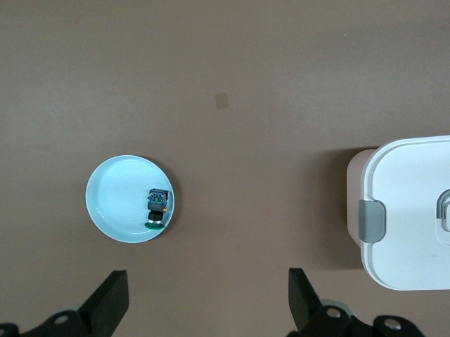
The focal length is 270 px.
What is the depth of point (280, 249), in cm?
57.6
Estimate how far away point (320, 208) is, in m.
0.56
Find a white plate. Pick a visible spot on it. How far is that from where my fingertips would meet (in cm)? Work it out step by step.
Where the fingertips would meet: at (210, 274), depth ~ 16.4 cm
White plate: at (121, 182), depth ~ 56.7 cm
Forward = object depth - fingertip depth = 56.7 - 16.4 = 40.3 cm
Right of the fingertips ~ -21.1 cm
Down from the fingertips ~ -3.9 cm
Straight-line distance = sqrt(forward**2 + right**2 + down**2) = sqrt(40.3**2 + (-21.1)**2 + (-3.9)**2) = 45.7 cm
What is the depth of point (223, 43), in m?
0.53
